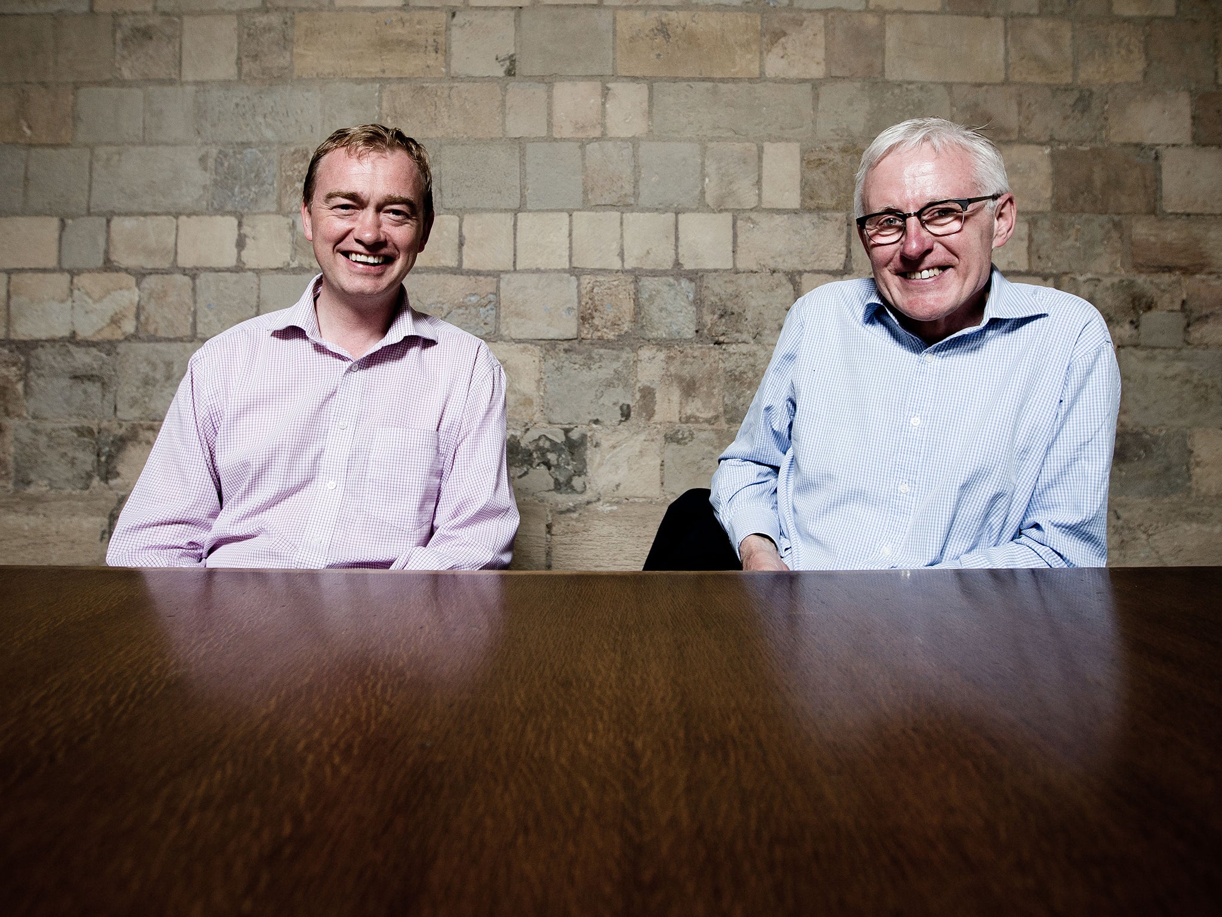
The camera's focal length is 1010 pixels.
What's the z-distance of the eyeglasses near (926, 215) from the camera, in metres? The camera is separated from the eyeglasses near (926, 215) by 1.044 m.
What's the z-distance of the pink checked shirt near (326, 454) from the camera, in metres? The camera is separated from the pink checked shirt near (326, 454) by 1.080 m.
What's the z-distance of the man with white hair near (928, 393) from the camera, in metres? The camera is separated from the man with white hair near (928, 393) by 1.030 m.
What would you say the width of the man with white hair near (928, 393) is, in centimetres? The span of the man with white hair near (928, 393) from edge to edge is 44.9 cm.
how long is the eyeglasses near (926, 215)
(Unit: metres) Measured along its longest side, the eyeglasses near (926, 215) is about 0.151 m.
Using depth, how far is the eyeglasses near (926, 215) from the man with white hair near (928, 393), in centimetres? The 3D distance between the eyeglasses near (926, 215) and the man with white hair near (928, 393) comes to 18.4 cm.
